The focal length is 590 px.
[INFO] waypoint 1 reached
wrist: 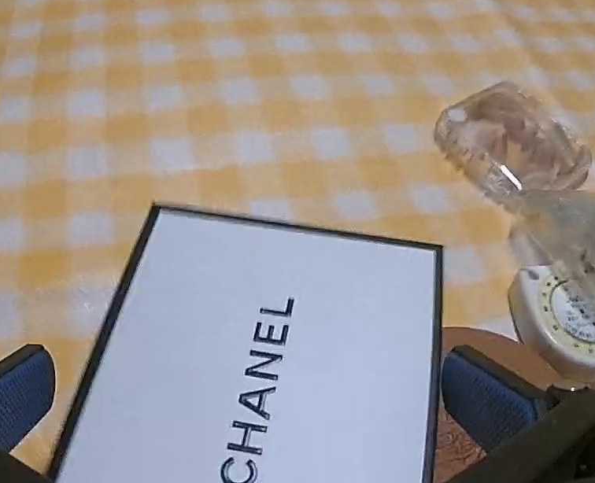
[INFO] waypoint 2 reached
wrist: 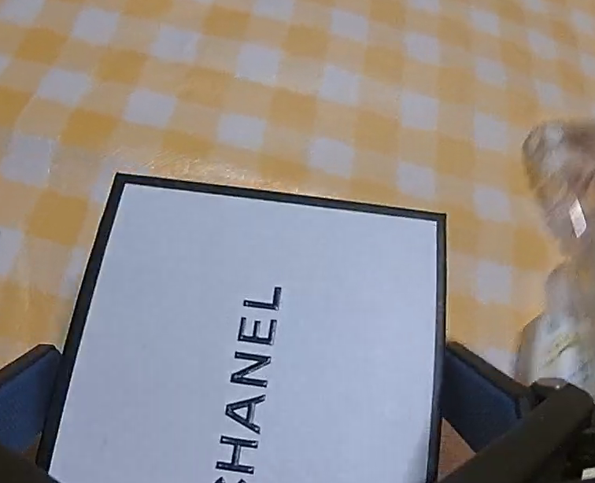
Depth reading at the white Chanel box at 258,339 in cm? Approx. 13.7 centimeters.
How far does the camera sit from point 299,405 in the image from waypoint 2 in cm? Approx. 13.1 centimeters.
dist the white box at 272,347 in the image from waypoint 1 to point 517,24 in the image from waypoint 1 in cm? Approx. 33.9 centimeters.
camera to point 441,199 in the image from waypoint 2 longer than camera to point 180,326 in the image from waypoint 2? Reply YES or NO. YES.
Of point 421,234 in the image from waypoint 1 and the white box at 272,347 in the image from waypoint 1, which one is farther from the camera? Point 421,234 in the image from waypoint 1.
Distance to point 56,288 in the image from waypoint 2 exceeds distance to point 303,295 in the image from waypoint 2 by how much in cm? Approx. 5.2 centimeters.
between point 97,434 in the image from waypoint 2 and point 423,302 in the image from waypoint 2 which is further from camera Point 423,302 in the image from waypoint 2.
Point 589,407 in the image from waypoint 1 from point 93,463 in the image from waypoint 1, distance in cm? Approx. 11.3 centimeters.
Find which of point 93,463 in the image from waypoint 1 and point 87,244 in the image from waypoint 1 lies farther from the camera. Point 87,244 in the image from waypoint 1.
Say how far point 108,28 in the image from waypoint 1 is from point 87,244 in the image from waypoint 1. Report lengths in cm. Approx. 16.0 centimeters.
